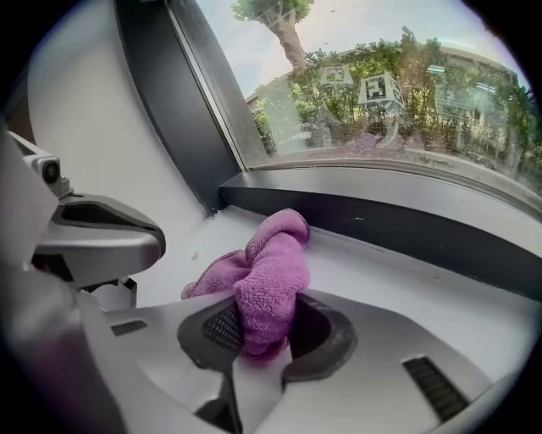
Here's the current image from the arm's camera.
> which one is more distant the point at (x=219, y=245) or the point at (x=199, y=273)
the point at (x=219, y=245)
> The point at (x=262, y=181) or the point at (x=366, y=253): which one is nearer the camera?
the point at (x=366, y=253)
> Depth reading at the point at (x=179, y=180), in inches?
9.4 inches
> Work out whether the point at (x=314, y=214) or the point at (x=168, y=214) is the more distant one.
the point at (x=168, y=214)
